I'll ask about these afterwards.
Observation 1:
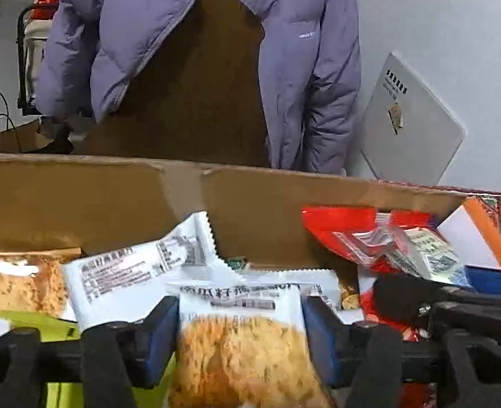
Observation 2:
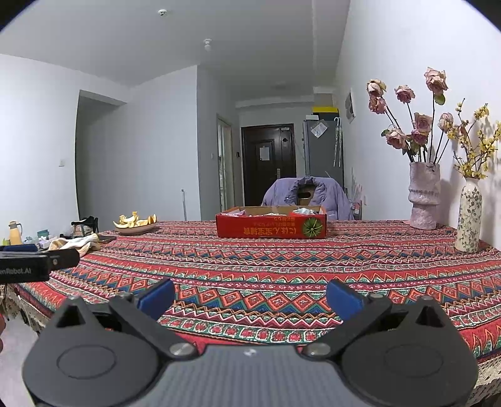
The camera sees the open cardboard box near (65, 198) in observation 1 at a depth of 20.1 cm.
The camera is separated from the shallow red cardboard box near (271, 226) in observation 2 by 66.5 cm.
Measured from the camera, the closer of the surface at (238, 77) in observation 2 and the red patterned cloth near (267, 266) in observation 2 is the red patterned cloth near (267, 266) in observation 2.
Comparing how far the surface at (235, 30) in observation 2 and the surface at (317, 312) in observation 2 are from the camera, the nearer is the surface at (317, 312) in observation 2.
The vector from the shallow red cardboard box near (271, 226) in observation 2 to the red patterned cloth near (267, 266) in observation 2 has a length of 21.9 cm.
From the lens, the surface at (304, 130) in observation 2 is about 308.8 cm away.
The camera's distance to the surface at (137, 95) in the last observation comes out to 301.8 cm.
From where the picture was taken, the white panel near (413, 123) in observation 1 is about 106.9 cm away.
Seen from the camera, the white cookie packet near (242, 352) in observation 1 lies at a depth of 12.7 cm.
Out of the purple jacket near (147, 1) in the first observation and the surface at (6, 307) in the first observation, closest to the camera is the surface at (6, 307) in the first observation.
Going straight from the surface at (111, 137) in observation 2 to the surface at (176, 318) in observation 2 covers 408.7 cm.
